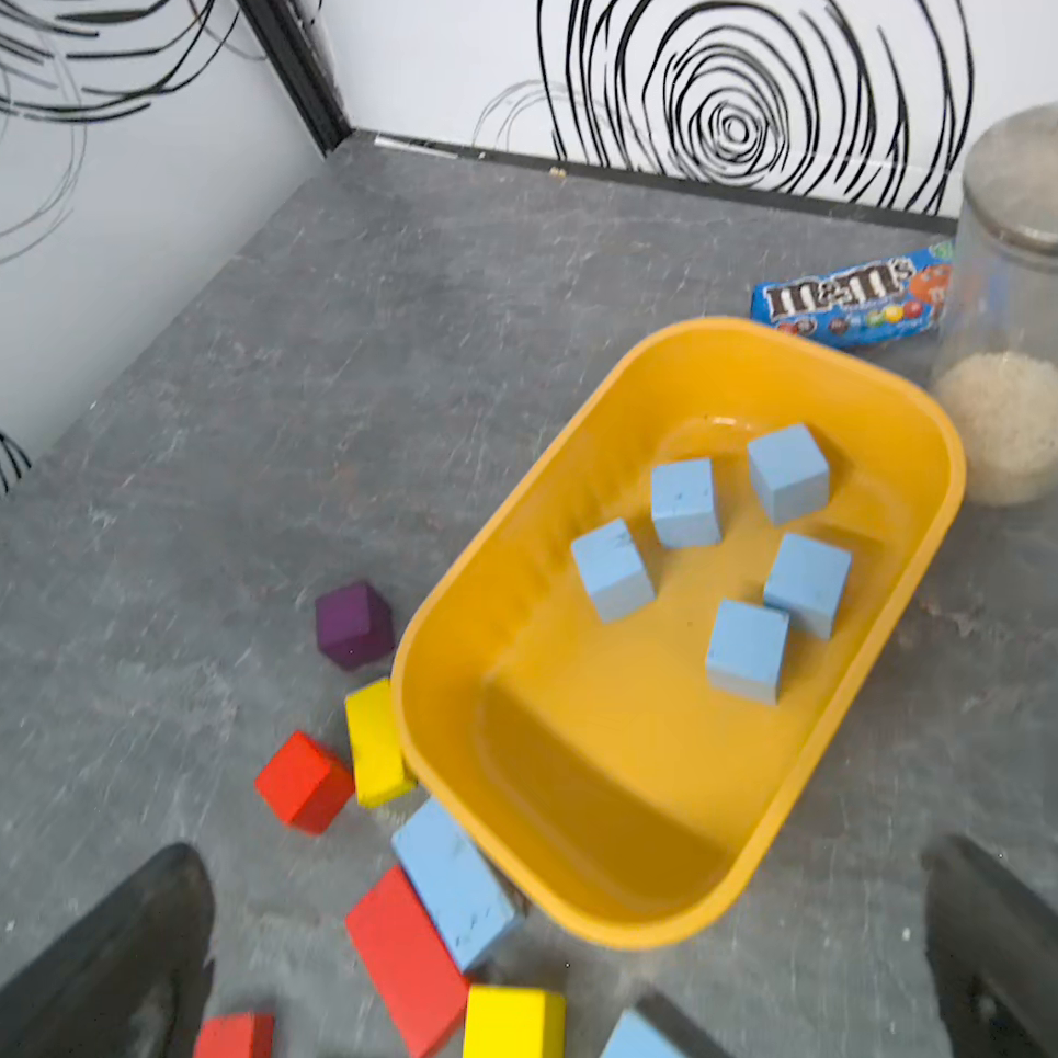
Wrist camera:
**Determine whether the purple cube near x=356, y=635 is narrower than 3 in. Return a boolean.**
true

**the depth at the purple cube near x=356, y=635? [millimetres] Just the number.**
369

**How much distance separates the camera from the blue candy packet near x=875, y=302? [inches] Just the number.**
16.5

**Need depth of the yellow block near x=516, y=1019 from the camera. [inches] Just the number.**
10.3

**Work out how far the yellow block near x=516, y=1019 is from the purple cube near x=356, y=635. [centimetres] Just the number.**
17.2

